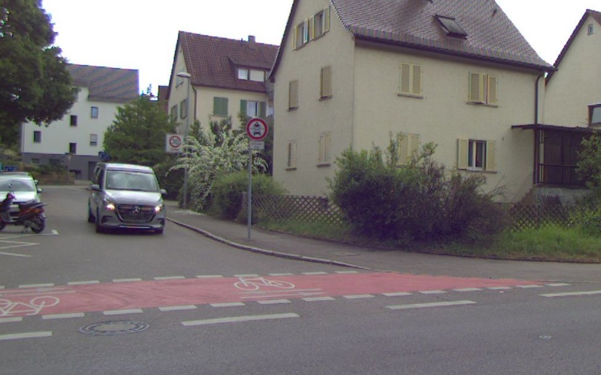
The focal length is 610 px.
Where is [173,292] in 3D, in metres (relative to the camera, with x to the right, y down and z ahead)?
(-1.86, 1.49, 9.16)

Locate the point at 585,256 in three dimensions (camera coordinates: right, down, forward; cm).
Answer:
(678, 160, 1413)

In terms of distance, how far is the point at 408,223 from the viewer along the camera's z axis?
16151 millimetres

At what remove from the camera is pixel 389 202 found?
15836 millimetres

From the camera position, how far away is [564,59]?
123 feet

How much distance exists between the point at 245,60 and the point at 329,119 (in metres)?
26.7

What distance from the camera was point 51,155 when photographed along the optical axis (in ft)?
232

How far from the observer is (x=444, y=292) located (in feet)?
30.6

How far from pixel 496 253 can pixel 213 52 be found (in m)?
41.7

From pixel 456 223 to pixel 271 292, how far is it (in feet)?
26.6

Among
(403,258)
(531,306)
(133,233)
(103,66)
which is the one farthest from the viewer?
(103,66)

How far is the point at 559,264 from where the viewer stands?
1290 centimetres

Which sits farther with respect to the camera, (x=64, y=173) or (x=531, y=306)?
(x=64, y=173)

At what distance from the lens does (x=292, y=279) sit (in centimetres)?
1035

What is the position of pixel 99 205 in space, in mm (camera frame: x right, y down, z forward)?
(-5759, 489, 18050)

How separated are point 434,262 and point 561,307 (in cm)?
492

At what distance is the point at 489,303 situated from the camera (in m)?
8.48

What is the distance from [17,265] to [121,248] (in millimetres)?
2536

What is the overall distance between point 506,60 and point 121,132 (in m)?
28.1

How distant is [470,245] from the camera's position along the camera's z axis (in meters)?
14.5

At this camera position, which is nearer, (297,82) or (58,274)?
(58,274)

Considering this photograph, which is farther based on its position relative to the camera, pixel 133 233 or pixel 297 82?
pixel 297 82

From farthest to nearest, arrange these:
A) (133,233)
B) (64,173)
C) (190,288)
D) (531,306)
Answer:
(64,173)
(133,233)
(190,288)
(531,306)
